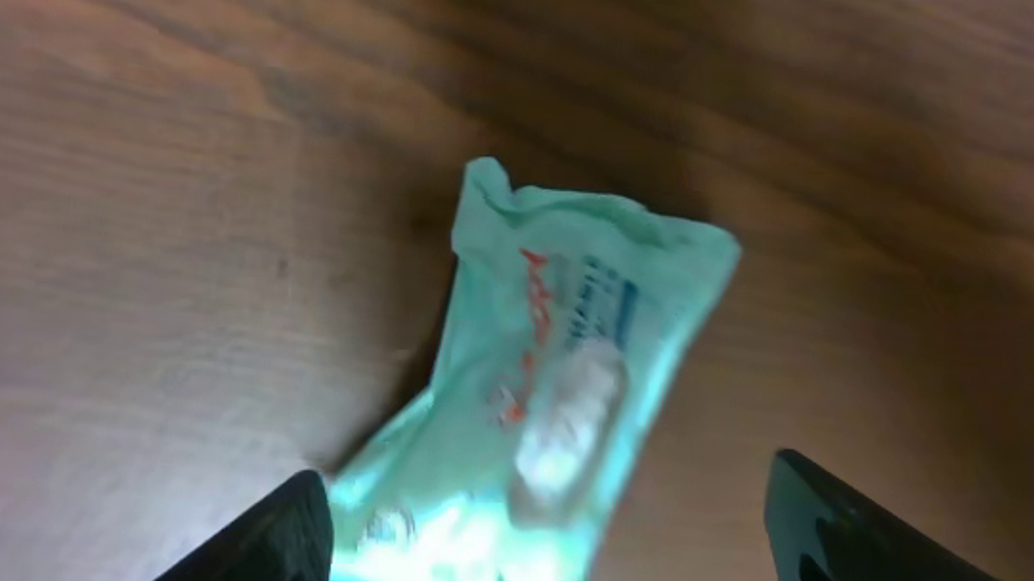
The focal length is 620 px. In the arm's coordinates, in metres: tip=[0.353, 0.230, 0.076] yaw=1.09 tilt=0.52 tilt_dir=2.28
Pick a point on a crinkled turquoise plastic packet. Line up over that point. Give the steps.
Crinkled turquoise plastic packet: at (476, 494)
Where the gripper would land: (490, 457)
Gap right in the picture ≈ -0.003 m
Gap up in the picture ≈ -0.009 m
Picture right, in the arm's axes = (cos(yaw), sin(yaw)) = (cos(1.09), sin(1.09)) = (0.462, 0.887)
Picture up, in the arm's axes = (-sin(yaw), cos(yaw)) = (-0.887, 0.462)
Move = gap right * picture right + gap up * picture up = -0.003 * (0.462, 0.887) + (-0.009) * (-0.887, 0.462) = (0.007, -0.007) m
Target = tip + move = (0.353, 0.230) + (0.007, -0.007) = (0.360, 0.223) m
Distance to move = sqrt(0.007^2 + (-0.007)^2) = 0.010 m
Lined up to begin with (within 0.02 m)? 0.010 < 0.02, so yes
